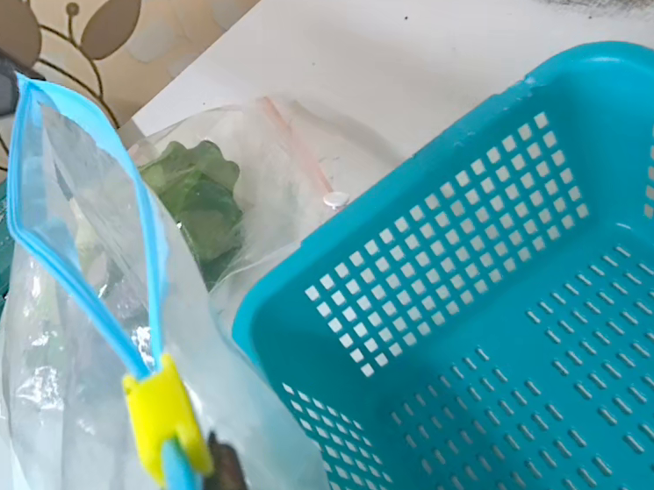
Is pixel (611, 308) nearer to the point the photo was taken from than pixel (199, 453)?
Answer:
No.
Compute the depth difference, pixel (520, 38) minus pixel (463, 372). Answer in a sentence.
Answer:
Subtracting the depth of pixel (463, 372) from that of pixel (520, 38) gives 0.131 metres.
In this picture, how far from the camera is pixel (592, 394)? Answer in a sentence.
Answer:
The distance from the camera to pixel (592, 394) is 0.367 metres.
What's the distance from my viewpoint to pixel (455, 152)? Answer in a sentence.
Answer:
From the viewpoint of this photo, pixel (455, 152) is 0.350 metres away.
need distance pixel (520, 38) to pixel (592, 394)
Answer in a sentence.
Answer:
The Euclidean distance from pixel (520, 38) to pixel (592, 394) measures 0.286 metres.
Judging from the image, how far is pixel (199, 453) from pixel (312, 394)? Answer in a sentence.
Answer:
distance from pixel (199, 453) to pixel (312, 394) is roughly 0.267 metres
